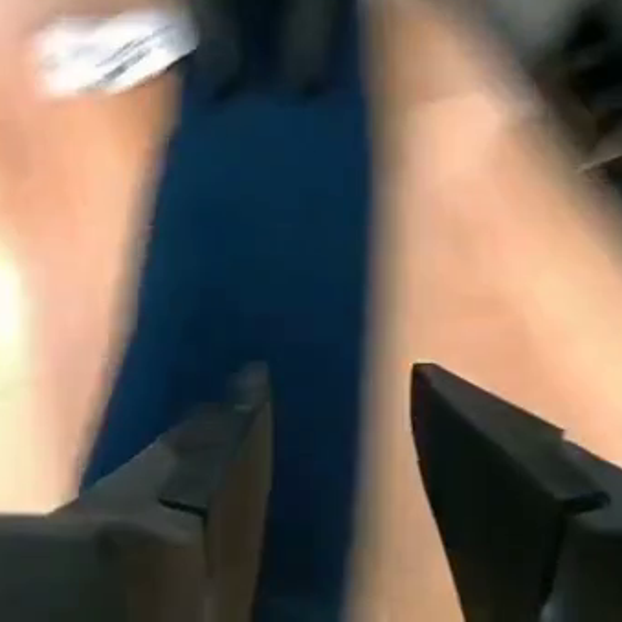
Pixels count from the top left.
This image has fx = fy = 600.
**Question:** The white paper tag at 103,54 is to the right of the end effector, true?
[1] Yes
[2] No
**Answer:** 2

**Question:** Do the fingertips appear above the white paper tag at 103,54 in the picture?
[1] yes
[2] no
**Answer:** 2

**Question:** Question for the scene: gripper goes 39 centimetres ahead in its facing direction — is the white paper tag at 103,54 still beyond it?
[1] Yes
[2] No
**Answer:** 2

